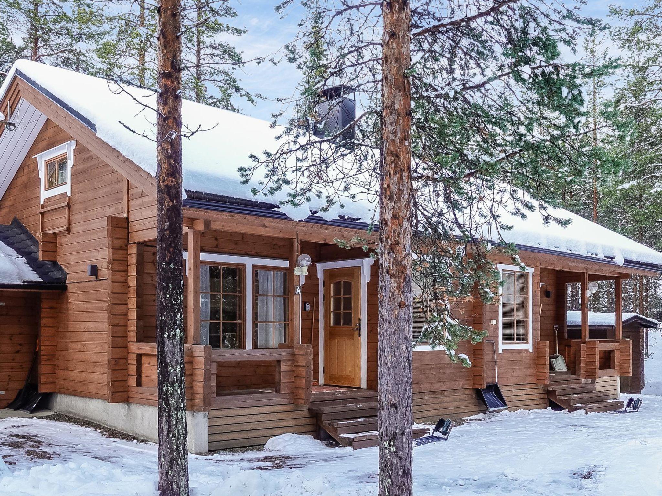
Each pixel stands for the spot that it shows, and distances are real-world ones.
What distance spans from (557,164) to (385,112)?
170 cm

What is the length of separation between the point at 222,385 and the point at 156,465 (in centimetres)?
322

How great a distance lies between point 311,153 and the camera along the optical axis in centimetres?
667

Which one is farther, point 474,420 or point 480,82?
point 474,420

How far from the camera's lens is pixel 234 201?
8000mm

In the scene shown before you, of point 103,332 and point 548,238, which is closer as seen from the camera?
point 103,332

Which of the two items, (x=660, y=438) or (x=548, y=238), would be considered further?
(x=548, y=238)

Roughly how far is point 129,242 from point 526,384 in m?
7.87

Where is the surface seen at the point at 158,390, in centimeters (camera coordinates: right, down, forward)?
(-145, 120, 574)

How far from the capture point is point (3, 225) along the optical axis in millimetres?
12445

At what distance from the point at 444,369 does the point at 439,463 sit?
3989 mm

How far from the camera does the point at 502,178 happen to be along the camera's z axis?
6715mm

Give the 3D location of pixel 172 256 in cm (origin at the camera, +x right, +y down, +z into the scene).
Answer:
(-131, 7, 563)

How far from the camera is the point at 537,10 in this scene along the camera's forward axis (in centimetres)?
617

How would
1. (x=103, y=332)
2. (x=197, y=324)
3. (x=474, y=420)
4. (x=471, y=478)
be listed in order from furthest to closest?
(x=474, y=420) > (x=103, y=332) > (x=197, y=324) > (x=471, y=478)

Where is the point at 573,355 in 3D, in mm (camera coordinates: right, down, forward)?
(5646, 2512, 15906)

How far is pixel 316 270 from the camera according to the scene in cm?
1174

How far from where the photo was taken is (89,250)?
33.8 feet

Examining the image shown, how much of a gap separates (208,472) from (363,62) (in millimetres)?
4296

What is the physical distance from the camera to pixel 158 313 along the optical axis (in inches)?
225

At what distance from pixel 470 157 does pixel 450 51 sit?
4.20 feet

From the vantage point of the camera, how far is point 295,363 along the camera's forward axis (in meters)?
9.09

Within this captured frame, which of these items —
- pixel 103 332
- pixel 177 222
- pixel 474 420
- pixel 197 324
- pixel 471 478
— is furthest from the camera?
pixel 474 420
